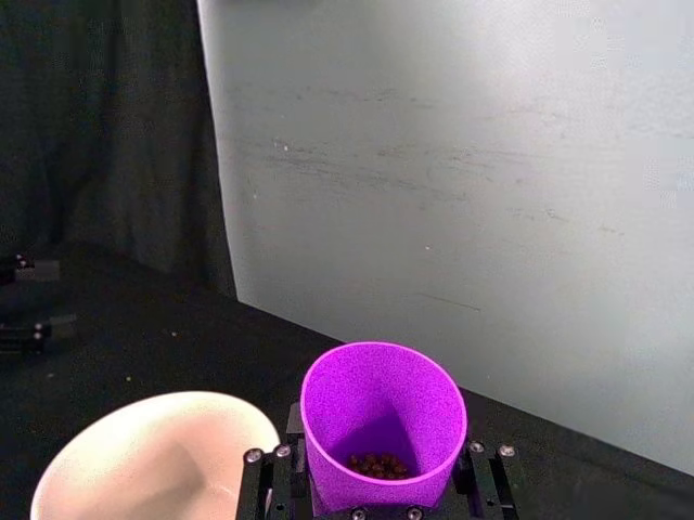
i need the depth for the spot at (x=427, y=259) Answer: 76.6 centimetres
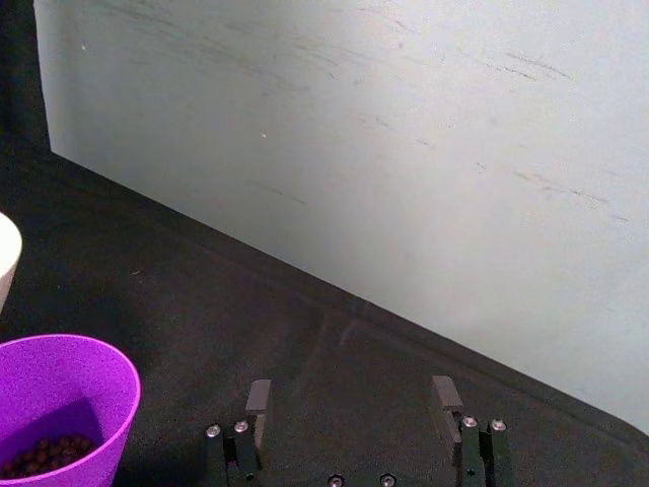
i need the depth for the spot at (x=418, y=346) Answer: 38.1 centimetres
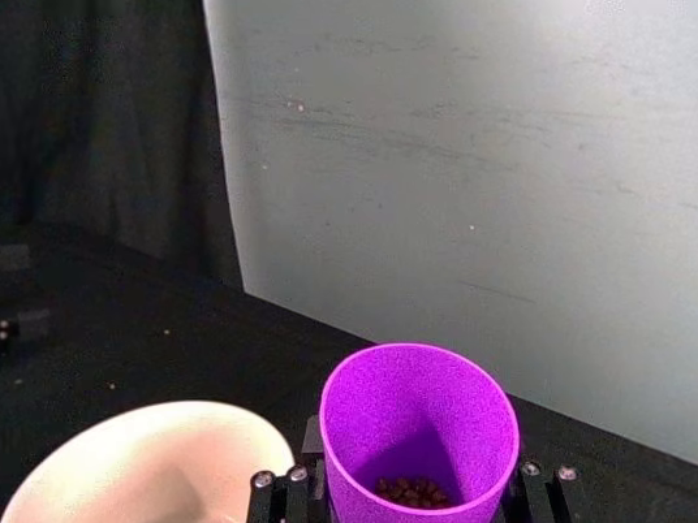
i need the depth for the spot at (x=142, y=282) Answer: 63.9 centimetres
